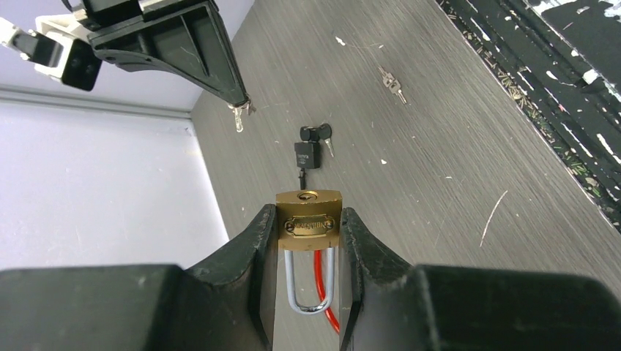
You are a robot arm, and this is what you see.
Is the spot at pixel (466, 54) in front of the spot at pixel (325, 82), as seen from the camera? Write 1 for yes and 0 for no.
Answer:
1
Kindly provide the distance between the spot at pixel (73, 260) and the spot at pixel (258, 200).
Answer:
about 39.5 centimeters
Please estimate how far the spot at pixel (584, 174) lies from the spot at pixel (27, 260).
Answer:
about 88.5 centimeters
